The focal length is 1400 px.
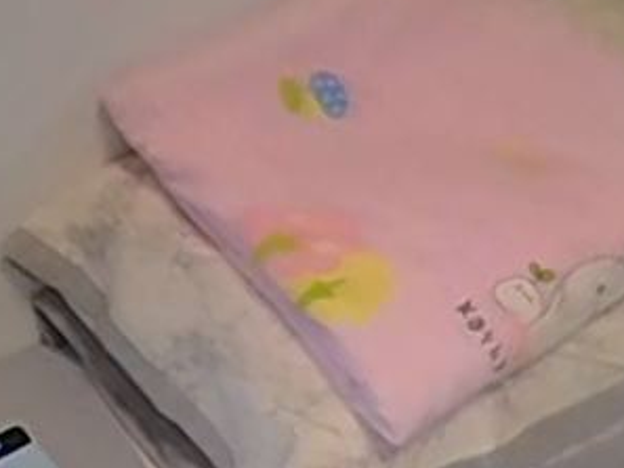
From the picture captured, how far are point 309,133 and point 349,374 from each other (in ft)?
0.663

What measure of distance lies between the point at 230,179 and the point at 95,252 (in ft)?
0.415

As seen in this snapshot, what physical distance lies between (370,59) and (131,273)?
0.825 feet

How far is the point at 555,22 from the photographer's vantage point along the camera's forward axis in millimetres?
1140

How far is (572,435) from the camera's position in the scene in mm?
1096

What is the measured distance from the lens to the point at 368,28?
1.118m

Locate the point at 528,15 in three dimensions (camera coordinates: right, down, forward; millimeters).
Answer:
(176, -178, 1138)

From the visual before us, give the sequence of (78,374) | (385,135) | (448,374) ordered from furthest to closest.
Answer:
(78,374) → (385,135) → (448,374)

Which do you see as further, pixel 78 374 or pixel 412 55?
pixel 78 374

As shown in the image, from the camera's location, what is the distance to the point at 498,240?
3.307 ft

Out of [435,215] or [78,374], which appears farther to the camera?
[78,374]

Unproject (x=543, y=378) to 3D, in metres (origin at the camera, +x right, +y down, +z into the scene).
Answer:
(0.172, 0.108, 1.043)

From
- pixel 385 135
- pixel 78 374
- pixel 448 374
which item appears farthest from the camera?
pixel 78 374

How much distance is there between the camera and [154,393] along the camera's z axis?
106.9cm

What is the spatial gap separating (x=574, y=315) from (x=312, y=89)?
265 millimetres

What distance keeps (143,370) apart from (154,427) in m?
0.103

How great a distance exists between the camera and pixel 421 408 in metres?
0.957

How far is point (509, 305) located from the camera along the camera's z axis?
0.982 meters

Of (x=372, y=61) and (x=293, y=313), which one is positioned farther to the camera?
(x=372, y=61)

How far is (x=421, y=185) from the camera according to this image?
1.033 m

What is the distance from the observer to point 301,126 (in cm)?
106.8

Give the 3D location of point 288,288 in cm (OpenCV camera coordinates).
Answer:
(-1.6, 3.8, 97.4)

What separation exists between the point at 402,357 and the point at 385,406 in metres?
0.035
